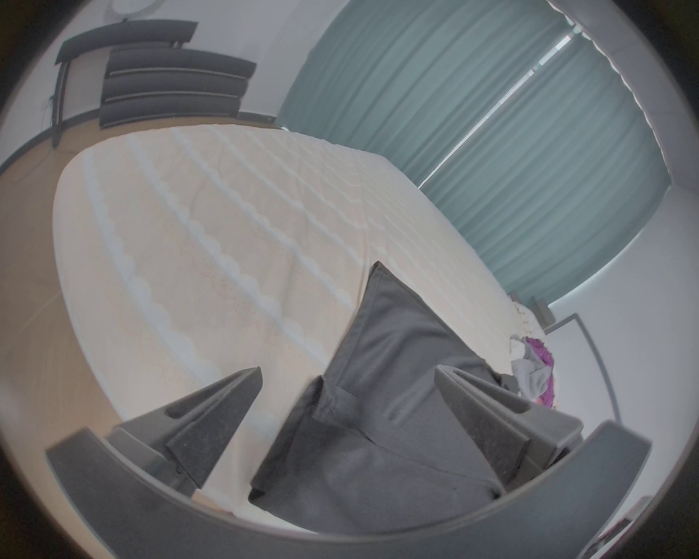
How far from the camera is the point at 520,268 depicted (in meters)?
1.35

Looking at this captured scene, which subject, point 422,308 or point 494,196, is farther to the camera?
point 494,196

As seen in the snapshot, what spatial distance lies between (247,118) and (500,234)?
2.46m

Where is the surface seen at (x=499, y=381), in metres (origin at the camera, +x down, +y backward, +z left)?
(0.252, -0.352, -0.372)

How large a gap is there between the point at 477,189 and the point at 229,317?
171.5cm

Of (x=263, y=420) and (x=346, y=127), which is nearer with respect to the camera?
(x=263, y=420)

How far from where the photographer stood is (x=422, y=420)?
0.585 ft

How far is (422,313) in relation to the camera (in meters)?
0.29

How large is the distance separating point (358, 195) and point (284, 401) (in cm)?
42.5

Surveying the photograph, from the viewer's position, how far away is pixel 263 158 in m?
0.30

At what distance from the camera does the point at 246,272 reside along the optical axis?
168mm

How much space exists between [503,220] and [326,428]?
5.913ft

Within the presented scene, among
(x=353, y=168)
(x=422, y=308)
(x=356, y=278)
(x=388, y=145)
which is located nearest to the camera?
(x=356, y=278)

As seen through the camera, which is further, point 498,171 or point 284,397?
point 498,171

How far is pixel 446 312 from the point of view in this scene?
37.0 cm

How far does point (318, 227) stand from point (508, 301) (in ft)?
4.63

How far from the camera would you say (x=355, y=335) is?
19.5cm

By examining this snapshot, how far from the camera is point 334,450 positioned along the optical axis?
115mm

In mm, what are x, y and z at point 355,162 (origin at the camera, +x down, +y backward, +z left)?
(-421, -613, -24)

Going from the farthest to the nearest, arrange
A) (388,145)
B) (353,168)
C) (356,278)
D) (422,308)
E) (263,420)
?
(388,145) > (353,168) > (422,308) > (356,278) > (263,420)

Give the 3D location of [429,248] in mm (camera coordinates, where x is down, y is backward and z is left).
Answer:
(-88, -514, -229)

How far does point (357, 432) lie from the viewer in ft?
0.43

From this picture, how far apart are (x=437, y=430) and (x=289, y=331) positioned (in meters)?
0.22
